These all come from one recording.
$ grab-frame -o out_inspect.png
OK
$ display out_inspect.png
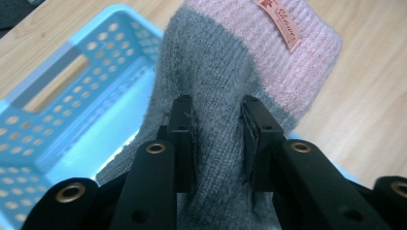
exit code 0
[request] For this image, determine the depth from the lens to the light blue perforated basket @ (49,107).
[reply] 9.3 inches
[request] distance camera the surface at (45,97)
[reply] 11.8 inches
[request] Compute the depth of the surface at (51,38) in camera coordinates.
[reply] 12.6 inches
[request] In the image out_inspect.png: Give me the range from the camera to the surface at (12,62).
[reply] 12.2 inches
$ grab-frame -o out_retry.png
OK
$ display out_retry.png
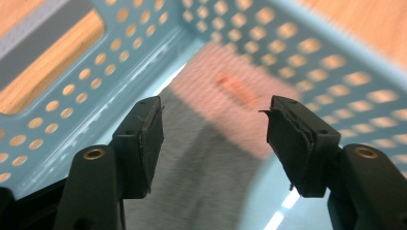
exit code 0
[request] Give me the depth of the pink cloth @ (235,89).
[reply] 6.2 inches
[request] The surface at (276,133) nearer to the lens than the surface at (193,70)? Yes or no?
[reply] yes
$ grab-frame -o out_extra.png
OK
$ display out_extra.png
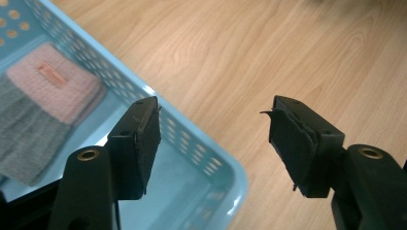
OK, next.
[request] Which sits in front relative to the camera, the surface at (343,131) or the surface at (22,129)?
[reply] the surface at (22,129)
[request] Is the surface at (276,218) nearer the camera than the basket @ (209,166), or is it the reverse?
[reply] the basket @ (209,166)
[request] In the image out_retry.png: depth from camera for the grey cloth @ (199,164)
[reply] 6.1 inches
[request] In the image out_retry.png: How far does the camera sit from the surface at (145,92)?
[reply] 7.6 inches
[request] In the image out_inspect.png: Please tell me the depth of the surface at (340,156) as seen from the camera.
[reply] 10.3 inches
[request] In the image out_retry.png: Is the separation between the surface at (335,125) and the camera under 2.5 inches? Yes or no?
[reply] no
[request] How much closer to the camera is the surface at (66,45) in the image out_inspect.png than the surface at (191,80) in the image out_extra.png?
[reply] 2.0 inches
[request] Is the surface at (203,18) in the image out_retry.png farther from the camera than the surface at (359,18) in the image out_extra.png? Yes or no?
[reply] no
